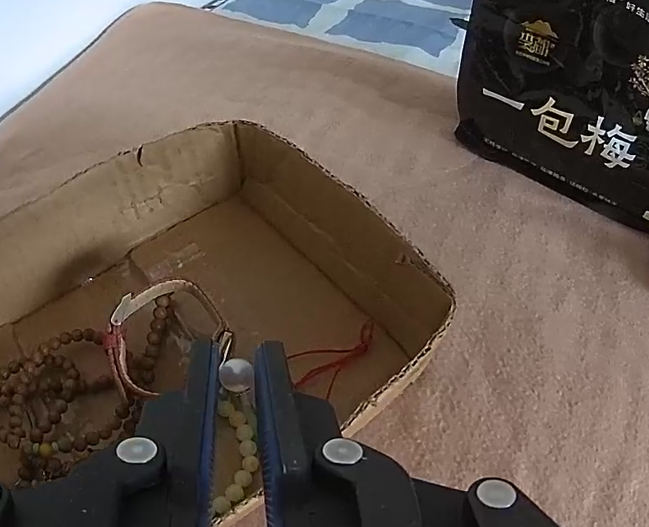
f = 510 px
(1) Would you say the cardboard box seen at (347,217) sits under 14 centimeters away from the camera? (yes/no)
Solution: no
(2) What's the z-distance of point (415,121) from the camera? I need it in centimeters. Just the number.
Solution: 37.5
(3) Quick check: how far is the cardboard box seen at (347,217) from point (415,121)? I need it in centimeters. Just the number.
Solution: 16.6
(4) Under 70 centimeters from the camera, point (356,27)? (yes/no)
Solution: yes
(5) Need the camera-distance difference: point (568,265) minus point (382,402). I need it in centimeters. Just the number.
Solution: 10.6
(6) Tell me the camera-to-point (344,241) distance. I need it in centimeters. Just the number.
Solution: 25.7
